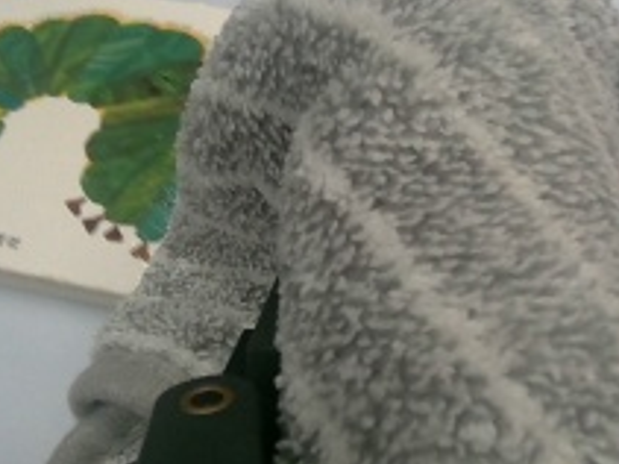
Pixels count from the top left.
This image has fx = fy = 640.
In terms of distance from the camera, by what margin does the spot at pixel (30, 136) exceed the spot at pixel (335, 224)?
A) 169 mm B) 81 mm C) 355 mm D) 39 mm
A)
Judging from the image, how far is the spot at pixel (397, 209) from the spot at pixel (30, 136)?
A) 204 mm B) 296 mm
A)
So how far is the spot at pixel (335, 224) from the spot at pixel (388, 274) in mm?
9 mm
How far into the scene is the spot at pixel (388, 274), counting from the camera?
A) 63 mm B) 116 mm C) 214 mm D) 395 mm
A)
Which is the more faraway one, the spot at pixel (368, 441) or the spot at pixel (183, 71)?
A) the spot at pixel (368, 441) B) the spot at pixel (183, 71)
B)
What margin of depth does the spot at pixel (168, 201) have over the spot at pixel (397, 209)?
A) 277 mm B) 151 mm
B)
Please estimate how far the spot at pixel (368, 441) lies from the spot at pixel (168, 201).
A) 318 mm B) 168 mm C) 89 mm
B)
